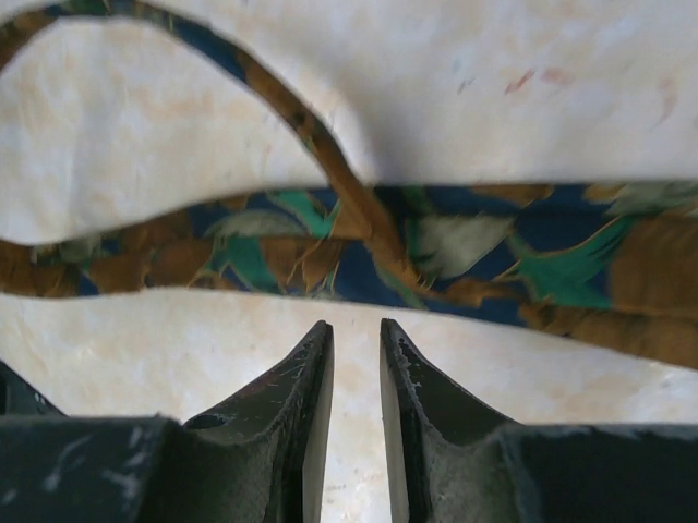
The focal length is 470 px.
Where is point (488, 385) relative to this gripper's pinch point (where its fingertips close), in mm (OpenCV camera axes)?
(55, 30, 44)

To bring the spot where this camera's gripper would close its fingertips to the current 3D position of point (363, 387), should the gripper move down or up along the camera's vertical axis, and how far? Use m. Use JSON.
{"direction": "down", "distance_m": 0.038}

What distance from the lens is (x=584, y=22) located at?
0.150 m

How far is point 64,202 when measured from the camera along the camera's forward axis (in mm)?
298

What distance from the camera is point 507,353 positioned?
0.611ft

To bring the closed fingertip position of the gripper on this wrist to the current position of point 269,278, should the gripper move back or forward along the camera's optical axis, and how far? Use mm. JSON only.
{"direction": "forward", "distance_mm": 66}

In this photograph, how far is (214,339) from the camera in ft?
0.861

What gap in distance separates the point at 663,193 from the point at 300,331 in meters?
0.163

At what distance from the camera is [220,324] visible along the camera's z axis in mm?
258

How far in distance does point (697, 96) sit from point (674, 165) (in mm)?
21

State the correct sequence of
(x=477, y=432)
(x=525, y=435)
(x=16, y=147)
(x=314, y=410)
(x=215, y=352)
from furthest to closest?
(x=16, y=147)
(x=215, y=352)
(x=314, y=410)
(x=477, y=432)
(x=525, y=435)

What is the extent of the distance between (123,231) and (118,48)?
9.8 cm

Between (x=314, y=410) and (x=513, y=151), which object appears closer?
(x=314, y=410)

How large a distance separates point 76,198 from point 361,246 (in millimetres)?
199

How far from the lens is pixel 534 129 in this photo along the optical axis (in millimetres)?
164

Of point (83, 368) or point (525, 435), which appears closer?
point (525, 435)

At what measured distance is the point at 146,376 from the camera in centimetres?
29.8

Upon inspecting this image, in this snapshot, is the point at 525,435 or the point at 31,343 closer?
the point at 525,435

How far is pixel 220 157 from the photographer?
23.3cm

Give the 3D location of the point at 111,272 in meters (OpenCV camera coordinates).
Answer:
(-0.136, 0.007, 0.276)

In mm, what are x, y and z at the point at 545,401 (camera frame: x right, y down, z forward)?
(78, 56, 183)

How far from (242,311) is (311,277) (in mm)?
62

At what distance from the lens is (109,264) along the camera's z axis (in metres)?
0.277

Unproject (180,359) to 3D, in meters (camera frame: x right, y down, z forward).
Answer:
(-0.098, 0.057, 0.280)

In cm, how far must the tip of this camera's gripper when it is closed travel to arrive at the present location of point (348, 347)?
7.6

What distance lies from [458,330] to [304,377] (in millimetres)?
112

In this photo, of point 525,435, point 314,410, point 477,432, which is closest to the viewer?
point 525,435
